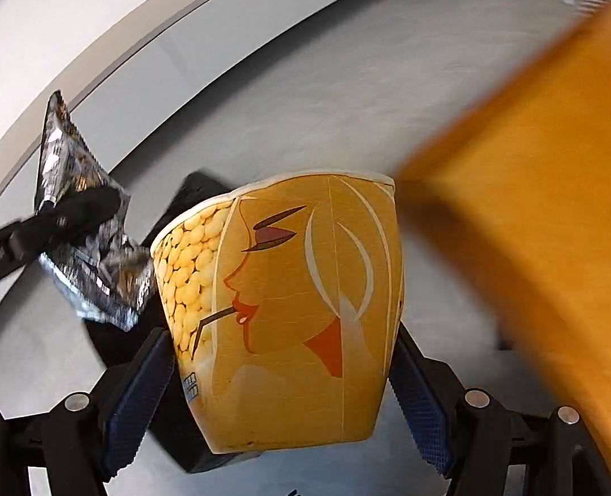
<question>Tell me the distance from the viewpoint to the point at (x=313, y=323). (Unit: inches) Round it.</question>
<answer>Maybe 4 in.</answer>
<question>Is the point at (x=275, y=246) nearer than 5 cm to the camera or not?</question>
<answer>no</answer>
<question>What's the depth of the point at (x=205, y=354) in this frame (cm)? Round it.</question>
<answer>Roughly 10 cm.</answer>
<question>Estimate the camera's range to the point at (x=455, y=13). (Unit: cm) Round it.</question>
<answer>Estimated at 86 cm.</answer>
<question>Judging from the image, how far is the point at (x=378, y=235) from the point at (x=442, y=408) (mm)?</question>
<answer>~50 mm</answer>
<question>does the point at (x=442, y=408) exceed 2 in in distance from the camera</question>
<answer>yes</answer>
